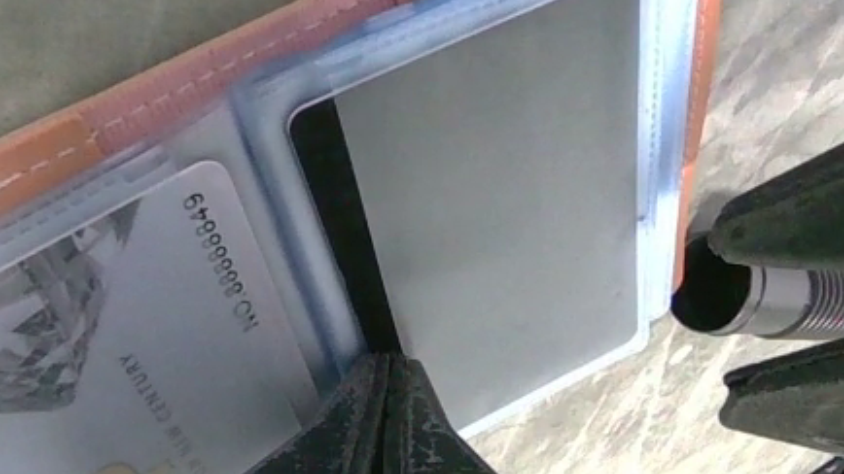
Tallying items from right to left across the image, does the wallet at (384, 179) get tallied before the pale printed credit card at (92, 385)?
yes
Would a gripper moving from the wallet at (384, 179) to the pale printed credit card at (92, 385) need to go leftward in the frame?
yes
